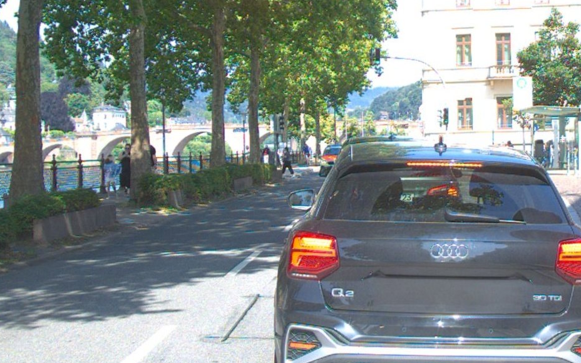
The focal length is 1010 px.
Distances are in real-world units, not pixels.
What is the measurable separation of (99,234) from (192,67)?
101ft

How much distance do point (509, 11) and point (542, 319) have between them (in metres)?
64.8

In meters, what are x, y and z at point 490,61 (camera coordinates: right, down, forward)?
(13.53, -7.78, 67.50)

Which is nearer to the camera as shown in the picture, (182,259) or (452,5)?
(182,259)

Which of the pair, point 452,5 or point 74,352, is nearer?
point 74,352

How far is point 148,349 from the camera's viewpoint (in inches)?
304

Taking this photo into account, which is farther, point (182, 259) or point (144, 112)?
point (144, 112)

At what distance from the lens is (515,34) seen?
220 ft

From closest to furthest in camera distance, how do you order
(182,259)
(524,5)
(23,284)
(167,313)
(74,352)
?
(74,352) < (167,313) < (23,284) < (182,259) < (524,5)

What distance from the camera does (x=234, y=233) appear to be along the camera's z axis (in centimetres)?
1795

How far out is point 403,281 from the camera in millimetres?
4937

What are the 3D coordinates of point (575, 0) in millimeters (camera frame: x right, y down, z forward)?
(19109, -11569, 66040)

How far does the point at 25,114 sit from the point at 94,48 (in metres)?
21.8

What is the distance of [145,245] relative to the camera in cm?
1701

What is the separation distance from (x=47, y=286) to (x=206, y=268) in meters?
1.85

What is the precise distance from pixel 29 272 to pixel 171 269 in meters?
2.24

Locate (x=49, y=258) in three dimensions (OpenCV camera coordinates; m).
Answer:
(-3.67, 1.13, 16.17)

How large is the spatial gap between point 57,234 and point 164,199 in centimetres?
922

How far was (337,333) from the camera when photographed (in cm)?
494

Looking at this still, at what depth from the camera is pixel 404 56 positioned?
5442 centimetres

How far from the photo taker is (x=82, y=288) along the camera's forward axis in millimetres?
11800

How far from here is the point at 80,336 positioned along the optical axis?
8.62m

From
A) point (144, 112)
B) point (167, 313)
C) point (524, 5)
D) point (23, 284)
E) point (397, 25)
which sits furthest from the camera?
point (524, 5)
